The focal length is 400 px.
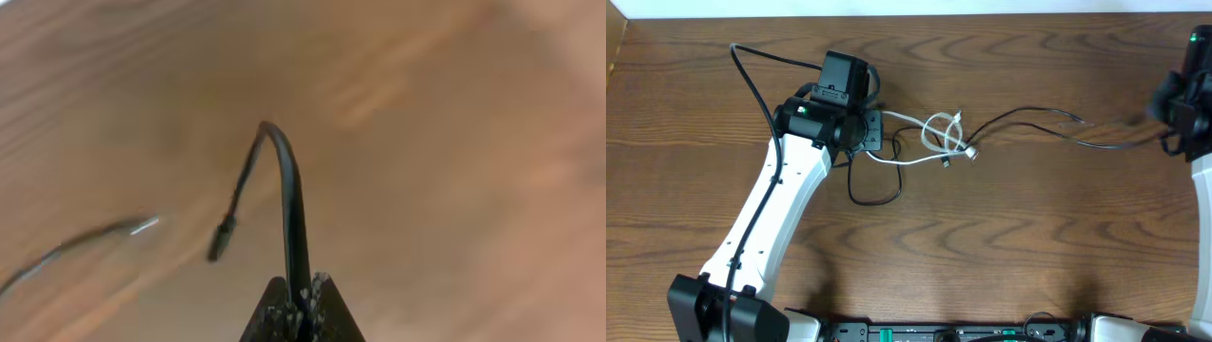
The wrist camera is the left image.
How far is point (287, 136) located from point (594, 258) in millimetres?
343

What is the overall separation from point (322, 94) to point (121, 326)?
0.303m

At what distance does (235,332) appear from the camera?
0.362 m

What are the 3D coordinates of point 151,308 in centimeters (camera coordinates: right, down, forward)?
(-14.0, 12.7, 36.0)

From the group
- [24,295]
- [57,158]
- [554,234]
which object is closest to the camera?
[24,295]

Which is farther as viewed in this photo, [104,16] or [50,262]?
[104,16]

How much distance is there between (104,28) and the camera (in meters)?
0.427

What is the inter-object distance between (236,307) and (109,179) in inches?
6.93

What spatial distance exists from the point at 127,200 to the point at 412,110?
31.3cm

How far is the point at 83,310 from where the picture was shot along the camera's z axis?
353mm

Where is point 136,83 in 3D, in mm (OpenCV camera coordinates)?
(-178, -93, 414)

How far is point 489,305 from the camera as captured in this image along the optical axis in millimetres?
392

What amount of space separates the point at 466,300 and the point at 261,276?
20.2 centimetres

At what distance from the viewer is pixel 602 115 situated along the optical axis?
46.2 centimetres

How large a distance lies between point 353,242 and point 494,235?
0.147 metres

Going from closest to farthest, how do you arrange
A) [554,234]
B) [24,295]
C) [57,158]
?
[24,295]
[57,158]
[554,234]

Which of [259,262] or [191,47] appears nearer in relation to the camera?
[259,262]

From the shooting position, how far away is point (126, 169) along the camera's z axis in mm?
390

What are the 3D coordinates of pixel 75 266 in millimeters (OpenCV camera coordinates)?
(-212, 90, 362)

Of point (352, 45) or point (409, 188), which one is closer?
point (409, 188)

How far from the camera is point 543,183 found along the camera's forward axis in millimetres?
432

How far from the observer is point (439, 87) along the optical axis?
45.0 centimetres

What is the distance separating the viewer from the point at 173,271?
370 millimetres
